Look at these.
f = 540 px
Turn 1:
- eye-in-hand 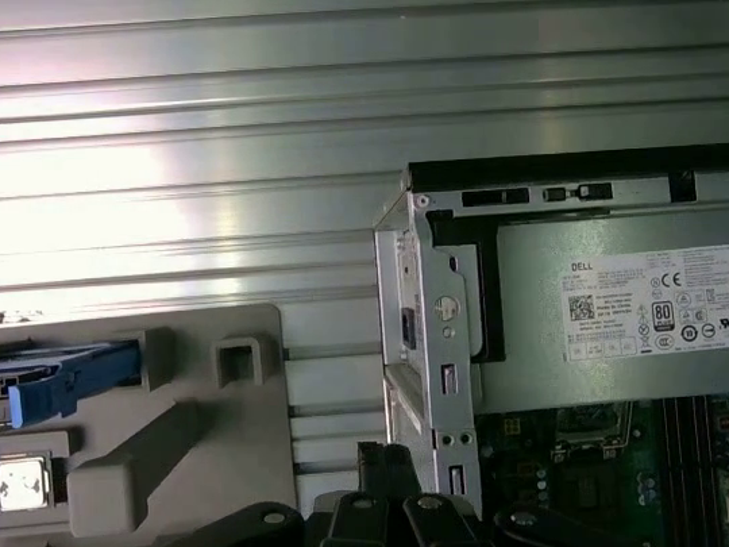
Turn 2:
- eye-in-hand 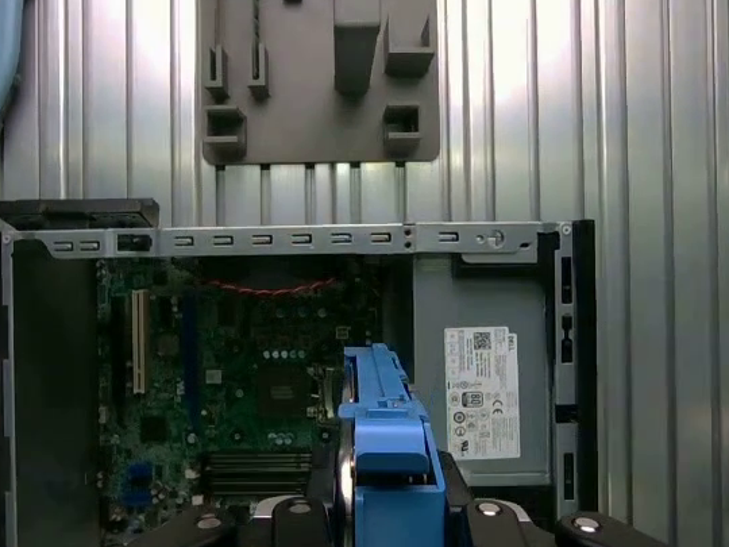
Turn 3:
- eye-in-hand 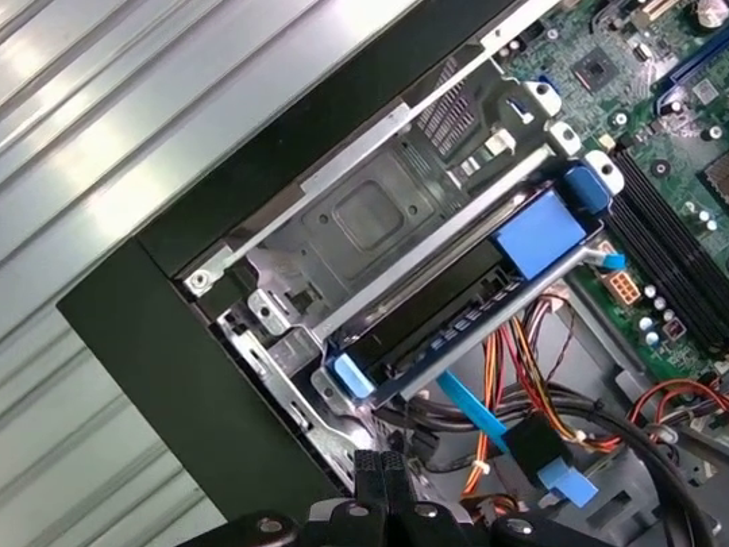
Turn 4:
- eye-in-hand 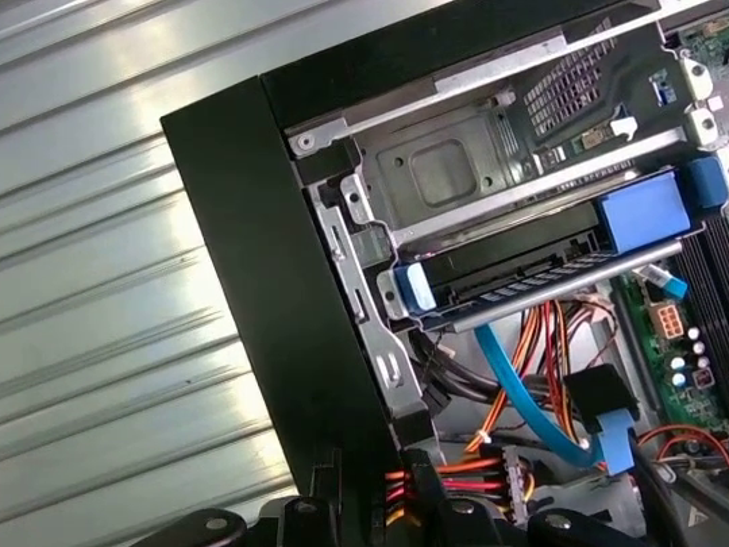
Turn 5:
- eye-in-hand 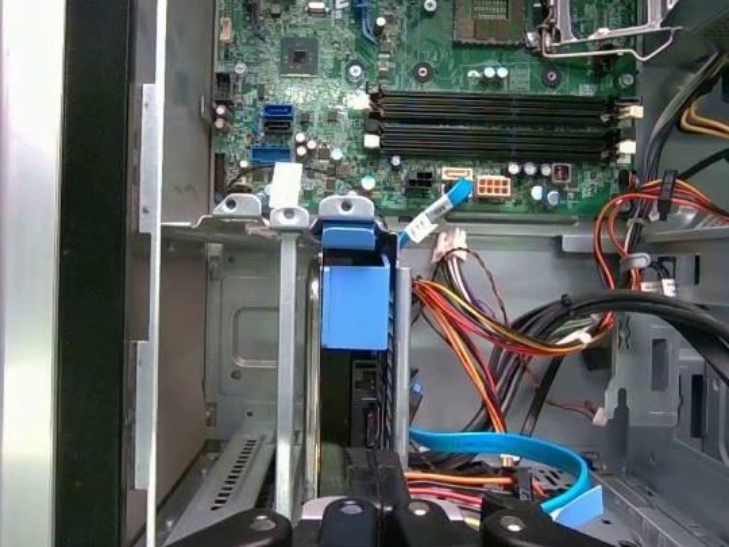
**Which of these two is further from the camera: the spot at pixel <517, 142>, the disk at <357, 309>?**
Checking the spot at pixel <517, 142> against the disk at <357, 309>, the farther from the camera turns out to be the spot at pixel <517, 142>.

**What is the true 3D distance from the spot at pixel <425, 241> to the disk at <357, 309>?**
The spot at pixel <425, 241> and the disk at <357, 309> sit about 15.9 cm from each other.

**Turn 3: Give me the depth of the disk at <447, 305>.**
The camera is separated from the disk at <447, 305> by 19.4 cm.

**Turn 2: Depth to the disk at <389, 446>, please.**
Looking through the camera, the disk at <389, 446> is about 12.5 cm away.

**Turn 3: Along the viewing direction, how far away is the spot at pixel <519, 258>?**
The spot at pixel <519, 258> is at a depth of 19.0 cm.

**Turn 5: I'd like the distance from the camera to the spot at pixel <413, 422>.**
Looking through the camera, the spot at pixel <413, 422> is about 32.7 cm away.

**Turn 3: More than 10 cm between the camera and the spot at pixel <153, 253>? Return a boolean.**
true

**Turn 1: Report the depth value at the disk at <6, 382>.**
The disk at <6, 382> appears at a camera distance of 21.1 cm.

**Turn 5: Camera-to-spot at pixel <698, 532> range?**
Measured from the camera, the spot at pixel <698, 532> is 25.2 cm away.

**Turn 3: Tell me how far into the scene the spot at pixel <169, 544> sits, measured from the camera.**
The spot at pixel <169, 544> appears at a camera distance of 34.9 cm.

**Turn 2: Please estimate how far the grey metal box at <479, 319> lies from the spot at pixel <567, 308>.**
distance from the grey metal box at <479, 319> to the spot at pixel <567, 308> is roughly 4.9 cm

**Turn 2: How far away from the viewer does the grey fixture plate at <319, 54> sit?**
In camera coordinates, the grey fixture plate at <319, 54> has a depth of 45.7 cm.

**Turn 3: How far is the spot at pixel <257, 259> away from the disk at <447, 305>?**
A string stretched from the spot at pixel <257, 259> to the disk at <447, 305> would measure 7.4 cm.

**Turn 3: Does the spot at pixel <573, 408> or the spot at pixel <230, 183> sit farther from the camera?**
Measured from the camera, the farther of the spot at pixel <573, 408> and the spot at pixel <230, 183> is the spot at pixel <573, 408>.

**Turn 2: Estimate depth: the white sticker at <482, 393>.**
The camera is separated from the white sticker at <482, 393> by 31.5 cm.

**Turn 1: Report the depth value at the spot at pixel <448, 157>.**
The z-distance from the camera to the spot at pixel <448, 157> is 38.1 cm.

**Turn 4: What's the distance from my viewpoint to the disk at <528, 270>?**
Seen from the camera, the disk at <528, 270> lies at a depth of 19.2 cm.

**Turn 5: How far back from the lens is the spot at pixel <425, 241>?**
Along the camera's viewing axis, the spot at pixel <425, 241> is 32.1 cm out.

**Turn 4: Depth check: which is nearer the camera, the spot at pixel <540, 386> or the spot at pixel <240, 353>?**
Between the spot at pixel <540, 386> and the spot at pixel <240, 353>, the one more in the foreground is the spot at pixel <540, 386>.

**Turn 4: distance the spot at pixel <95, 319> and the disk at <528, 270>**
distance from the spot at pixel <95, 319> to the disk at <528, 270> is roughly 28.6 cm

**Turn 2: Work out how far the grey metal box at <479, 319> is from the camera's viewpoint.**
From the lens, the grey metal box at <479, 319> is about 31.5 cm away.

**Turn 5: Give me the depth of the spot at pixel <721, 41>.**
The picture puts the spot at pixel <721, 41> at a depth of 29.0 cm.

